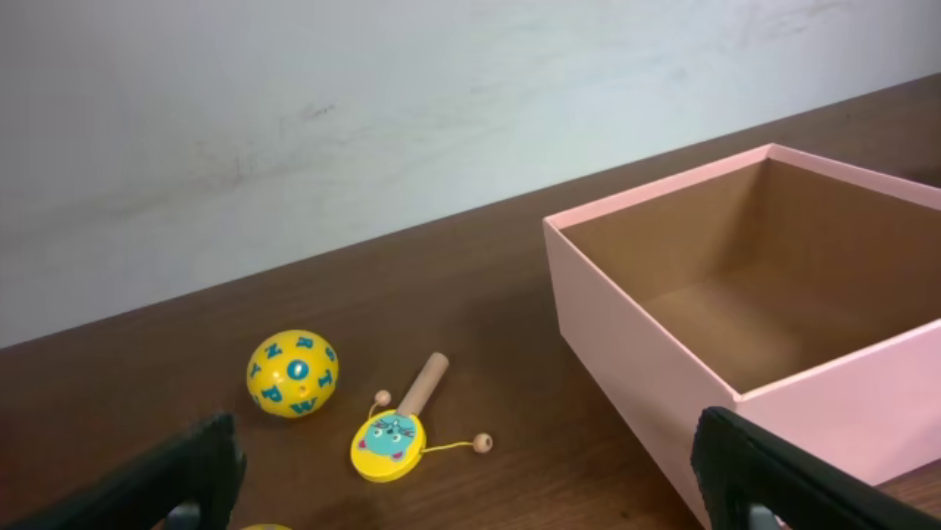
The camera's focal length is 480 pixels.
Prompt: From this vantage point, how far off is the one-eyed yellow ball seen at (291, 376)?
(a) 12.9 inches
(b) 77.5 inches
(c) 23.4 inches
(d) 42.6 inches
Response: (a)

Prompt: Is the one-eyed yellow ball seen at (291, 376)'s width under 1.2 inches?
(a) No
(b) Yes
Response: (a)

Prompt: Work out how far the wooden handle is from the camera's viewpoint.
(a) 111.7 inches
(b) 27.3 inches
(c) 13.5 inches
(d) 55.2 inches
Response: (c)

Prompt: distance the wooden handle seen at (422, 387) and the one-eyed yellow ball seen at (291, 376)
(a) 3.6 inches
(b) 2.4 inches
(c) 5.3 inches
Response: (a)

